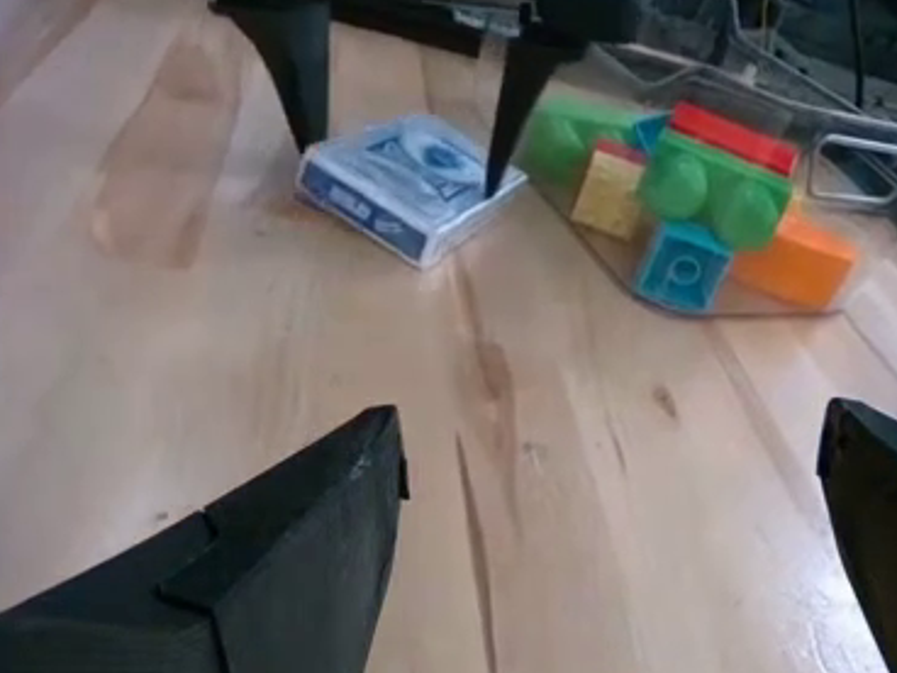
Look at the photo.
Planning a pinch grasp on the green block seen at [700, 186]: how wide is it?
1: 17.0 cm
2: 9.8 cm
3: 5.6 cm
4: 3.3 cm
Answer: 4: 3.3 cm
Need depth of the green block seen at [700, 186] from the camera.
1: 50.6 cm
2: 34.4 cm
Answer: 2: 34.4 cm
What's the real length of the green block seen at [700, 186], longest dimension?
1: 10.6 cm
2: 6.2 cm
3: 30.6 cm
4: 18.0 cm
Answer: 2: 6.2 cm
